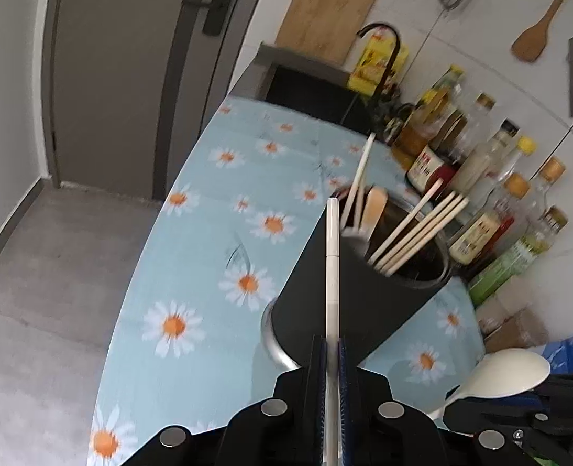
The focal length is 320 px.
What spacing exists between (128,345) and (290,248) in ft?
0.762

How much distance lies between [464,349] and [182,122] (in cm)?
130.0

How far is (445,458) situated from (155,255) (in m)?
0.345

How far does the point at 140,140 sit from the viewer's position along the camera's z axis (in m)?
1.333

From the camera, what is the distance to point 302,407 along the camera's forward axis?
7.8 cm

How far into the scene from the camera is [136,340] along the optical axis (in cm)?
27.1

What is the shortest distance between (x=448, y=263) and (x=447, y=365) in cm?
21.0

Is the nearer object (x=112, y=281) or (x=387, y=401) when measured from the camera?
(x=387, y=401)

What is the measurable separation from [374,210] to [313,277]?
0.078 meters

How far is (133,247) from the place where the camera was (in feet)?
4.545

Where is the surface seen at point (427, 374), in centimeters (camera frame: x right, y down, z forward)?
(16.5, 16.7, 33.3)

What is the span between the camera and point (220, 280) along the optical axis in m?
0.349

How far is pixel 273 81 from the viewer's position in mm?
895

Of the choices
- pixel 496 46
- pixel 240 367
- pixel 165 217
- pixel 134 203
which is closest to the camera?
pixel 240 367

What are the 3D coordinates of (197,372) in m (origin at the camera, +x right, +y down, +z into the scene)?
(-0.085, 0.124, 0.268)

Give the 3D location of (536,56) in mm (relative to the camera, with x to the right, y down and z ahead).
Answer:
(478, -380, 435)

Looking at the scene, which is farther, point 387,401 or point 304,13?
point 304,13

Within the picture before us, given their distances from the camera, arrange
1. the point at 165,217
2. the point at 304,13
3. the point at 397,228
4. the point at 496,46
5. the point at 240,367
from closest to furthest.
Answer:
the point at 397,228 → the point at 240,367 → the point at 165,217 → the point at 496,46 → the point at 304,13

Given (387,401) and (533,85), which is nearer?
(387,401)

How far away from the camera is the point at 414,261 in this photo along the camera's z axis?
26.3 cm

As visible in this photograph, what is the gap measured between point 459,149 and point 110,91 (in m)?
1.336

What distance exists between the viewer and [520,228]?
1.296ft

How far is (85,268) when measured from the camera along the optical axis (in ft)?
4.042
